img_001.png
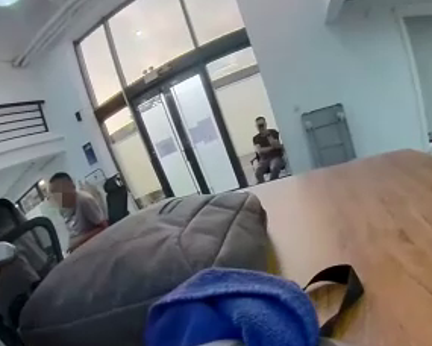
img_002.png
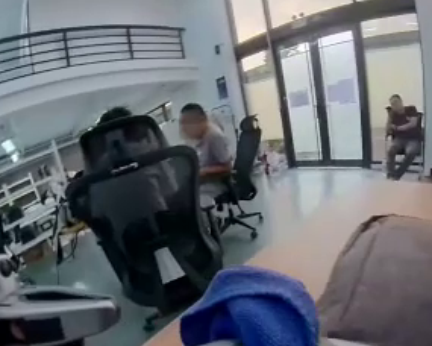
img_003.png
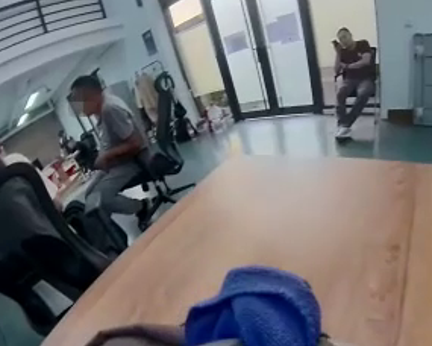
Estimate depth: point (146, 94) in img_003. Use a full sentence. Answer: The camera sees point (146, 94) in img_003 at a depth of 4.85 metres.
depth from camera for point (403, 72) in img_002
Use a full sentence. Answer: Seen from the camera, point (403, 72) in img_002 lies at a depth of 2.70 metres.
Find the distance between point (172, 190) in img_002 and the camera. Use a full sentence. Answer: Point (172, 190) in img_002 has a depth from the camera of 0.96 metres.
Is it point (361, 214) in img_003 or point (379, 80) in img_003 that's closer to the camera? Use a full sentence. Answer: The nearer to the camera, of point (361, 214) in img_003 and point (379, 80) in img_003, is point (361, 214) in img_003.
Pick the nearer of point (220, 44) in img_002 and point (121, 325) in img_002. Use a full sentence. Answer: Looking at point (220, 44) in img_002 and point (121, 325) in img_002, the camera sits closer to point (121, 325) in img_002.
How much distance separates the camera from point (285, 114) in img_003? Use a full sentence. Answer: Point (285, 114) in img_003 appears at a camera distance of 3.85 metres.
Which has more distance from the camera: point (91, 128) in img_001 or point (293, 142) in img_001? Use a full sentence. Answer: Comparing how far point (293, 142) in img_001 and point (91, 128) in img_001 are from the camera, the farther is point (91, 128) in img_001.
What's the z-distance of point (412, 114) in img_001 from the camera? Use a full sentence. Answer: The z-distance from the camera to point (412, 114) in img_001 is 2.75 metres.
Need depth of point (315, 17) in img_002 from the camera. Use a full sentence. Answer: The range from the camera to point (315, 17) in img_002 is 3.52 metres.
